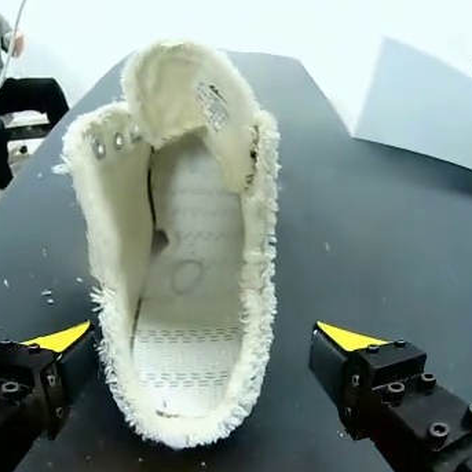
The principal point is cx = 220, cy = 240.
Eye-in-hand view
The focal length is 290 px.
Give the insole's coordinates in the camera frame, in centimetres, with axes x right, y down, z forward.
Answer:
(-1.0, 5.4, 14.7)
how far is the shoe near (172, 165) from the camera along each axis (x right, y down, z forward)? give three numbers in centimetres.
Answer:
(-2.2, -3.9, 17.9)
